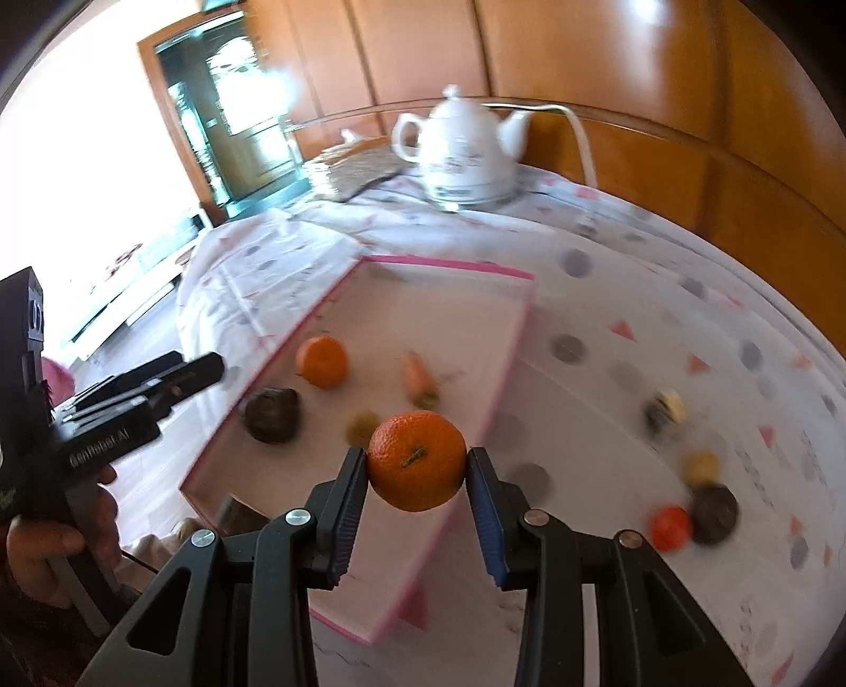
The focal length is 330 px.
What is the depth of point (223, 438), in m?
0.223
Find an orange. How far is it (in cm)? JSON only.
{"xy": [415, 452], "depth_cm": 10.7}
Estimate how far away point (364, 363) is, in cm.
26.8
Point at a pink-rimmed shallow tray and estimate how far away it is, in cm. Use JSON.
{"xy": [459, 313], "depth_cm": 28.4}
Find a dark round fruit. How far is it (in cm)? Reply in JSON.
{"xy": [271, 414], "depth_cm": 22.2}
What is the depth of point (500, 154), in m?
0.364
